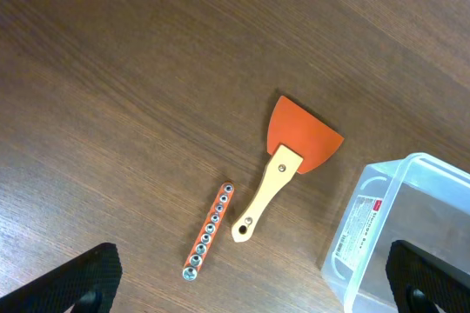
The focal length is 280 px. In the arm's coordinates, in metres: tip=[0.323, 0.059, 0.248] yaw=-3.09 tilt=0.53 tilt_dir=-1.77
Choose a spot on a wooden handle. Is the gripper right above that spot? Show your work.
Wooden handle: pixel (283, 165)
Going straight down, the gripper lands at: (225, 196)
Error right in the picture ≈ 0.071 m
Error up in the picture ≈ 0.037 m
Picture right, in the arm's axes = (cos(yaw), sin(yaw)) = (cos(-3.09), sin(-3.09)) = (-0.999, -0.052)
Picture up, in the arm's axes = (-sin(yaw), cos(yaw)) = (0.052, -0.999)
Move = error right × picture right + error up × picture up = 0.071 × (-0.999, -0.052) + 0.037 × (0.052, -0.999) = (-0.069, -0.041) m
Goal = tip + move = (0.323, 0.059) + (-0.069, -0.041) = (0.254, 0.018) m
Length of the move = √((-0.069)² + (-0.041)²) = 0.080 m
Lined up (within 0.02 m)? 0.080 ≥ 0.02, so no
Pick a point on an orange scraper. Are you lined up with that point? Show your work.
Orange scraper: pixel (304, 142)
Going straight down, the gripper lands at: (225, 196)
Error right in the picture ≈ 0.098 m
Error up in the picture ≈ 0.067 m
Picture right, in the arm's axes = (cos(yaw), sin(yaw)) = (cos(-3.09), sin(-3.09)) = (-0.999, -0.052)
Picture up, in the arm's axes = (-sin(yaw), cos(yaw)) = (0.052, -0.999)
Move = error right × picture right + error up × picture up = 0.098 × (-0.999, -0.052) + 0.067 × (0.052, -0.999) = (-0.094, -0.072) m
Goal = tip + move = (0.323, 0.059) + (-0.094, -0.072) = (0.229, -0.013) m
Length of the move = √((-0.094)² + (-0.072)²) = 0.118 m
Lined up (within 0.02 m)? 0.118 ≥ 0.02, so no
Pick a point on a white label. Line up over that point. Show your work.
White label: pixel (352, 246)
Going straight down, the gripper lands at: (225, 196)
Error right in the picture ≈ 0.137 m
Error up in the picture ≈ -0.052 m
Picture right, in the arm's axes = (cos(yaw), sin(yaw)) = (cos(-3.09), sin(-3.09)) = (-0.999, -0.052)
Picture up, in the arm's axes = (-sin(yaw), cos(yaw)) = (0.052, -0.999)
Move = error right × picture right + error up × picture up = 0.137 × (-0.999, -0.052) + (-0.052) × (0.052, -0.999) = (-0.140, 0.045) m
Goal = tip + move = (0.323, 0.059) + (-0.140, 0.045) = (0.183, 0.104) m
Length of the move = √((-0.140)² + 0.045²) = 0.147 m
Lined up before the move (within 0.02 m)? 0.147 ≥ 0.02, so no
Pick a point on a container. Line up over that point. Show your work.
Container: pixel (422, 203)
Going straight down, the gripper lands at: (225, 196)
Error right in the picture ≈ 0.275 m
Error up in the picture ≈ -0.013 m
Picture right, in the arm's axes = (cos(yaw), sin(yaw)) = (cos(-3.09), sin(-3.09)) = (-0.999, -0.052)
Picture up, in the arm's axes = (-sin(yaw), cos(yaw)) = (0.052, -0.999)
Move = error right × picture right + error up × picture up = 0.275 × (-0.999, -0.052) + (-0.013) × (0.052, -0.999) = (-0.275, -0.001) m
Goal = tip + move = (0.323, 0.059) + (-0.275, -0.001) = (0.048, 0.058) m
Length of the move = √((-0.275)² + (-0.001)²) = 0.275 m
Lined up before the move (within 0.02 m)? 0.275 ≥ 0.02, so no
